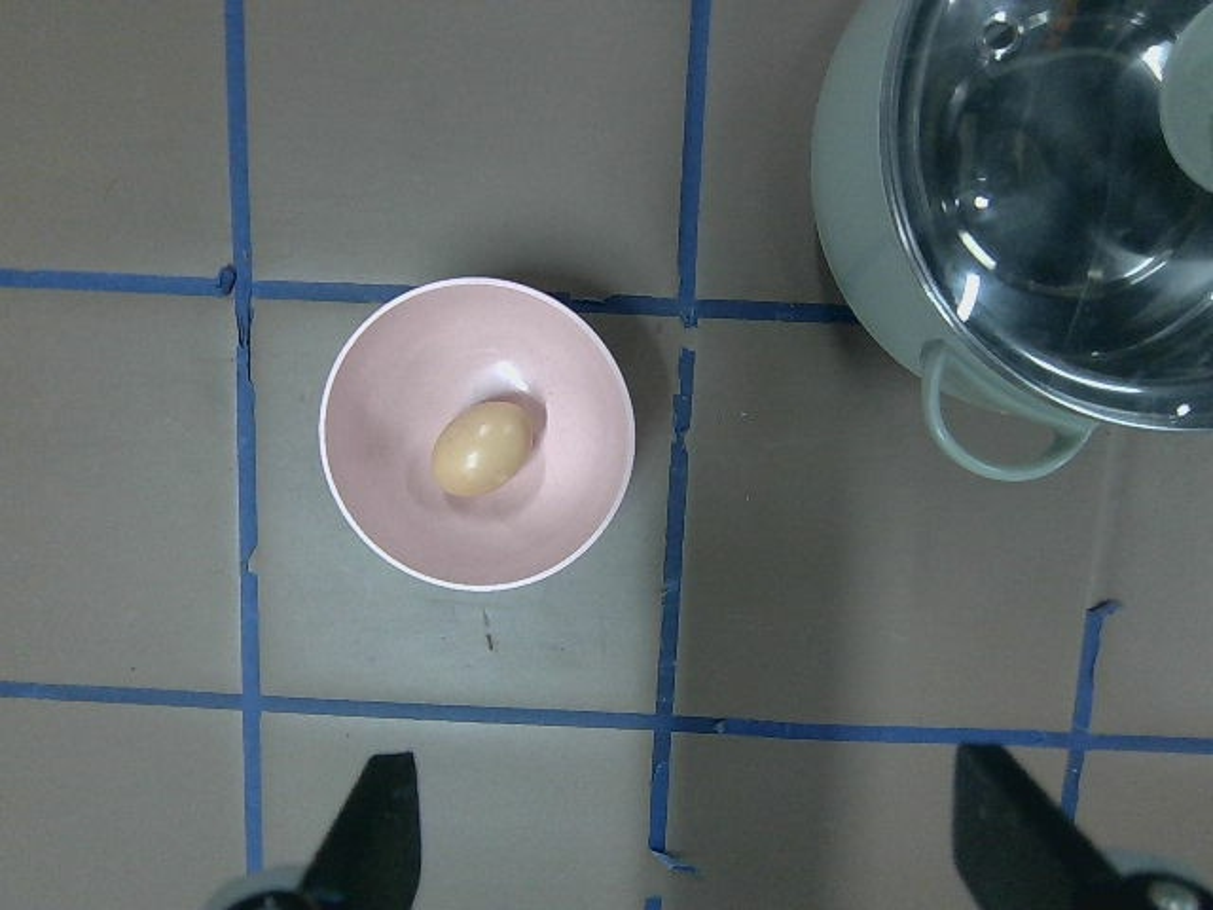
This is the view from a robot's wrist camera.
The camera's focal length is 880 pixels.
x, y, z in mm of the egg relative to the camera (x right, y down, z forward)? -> (-67, -3, 446)
